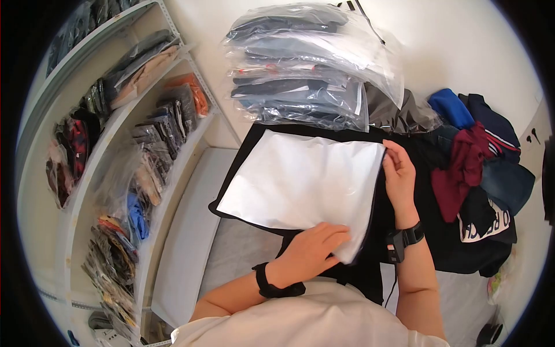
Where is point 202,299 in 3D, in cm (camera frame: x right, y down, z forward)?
(-18.0, 25.6, 28.6)

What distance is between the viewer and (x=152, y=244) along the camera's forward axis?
571 mm

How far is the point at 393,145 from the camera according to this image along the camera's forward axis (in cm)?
30.2

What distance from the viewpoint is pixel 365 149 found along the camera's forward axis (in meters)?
0.343

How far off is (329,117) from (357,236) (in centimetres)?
35.0

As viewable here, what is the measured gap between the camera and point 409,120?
440 millimetres

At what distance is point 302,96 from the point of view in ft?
1.371

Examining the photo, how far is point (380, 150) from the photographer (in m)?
0.323

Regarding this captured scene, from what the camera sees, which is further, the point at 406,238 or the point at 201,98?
the point at 201,98

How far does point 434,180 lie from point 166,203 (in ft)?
3.365

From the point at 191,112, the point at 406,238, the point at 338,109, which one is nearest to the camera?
the point at 406,238

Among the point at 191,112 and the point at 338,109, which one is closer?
the point at 338,109

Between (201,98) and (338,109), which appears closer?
(338,109)

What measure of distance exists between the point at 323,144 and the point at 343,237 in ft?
0.719

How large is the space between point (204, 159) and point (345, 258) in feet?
4.465

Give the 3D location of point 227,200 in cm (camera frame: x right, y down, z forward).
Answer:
(-15.1, 5.1, 43.5)

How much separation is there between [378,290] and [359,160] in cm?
49.6

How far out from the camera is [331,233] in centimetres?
28.7

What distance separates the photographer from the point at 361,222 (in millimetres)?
307

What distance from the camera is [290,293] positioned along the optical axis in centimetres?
28.3

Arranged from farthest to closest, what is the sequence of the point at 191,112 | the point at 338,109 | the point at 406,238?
the point at 191,112 → the point at 338,109 → the point at 406,238

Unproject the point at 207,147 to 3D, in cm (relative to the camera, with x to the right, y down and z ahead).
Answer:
(-68.8, -28.2, 141.6)

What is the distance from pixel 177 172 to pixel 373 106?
877mm
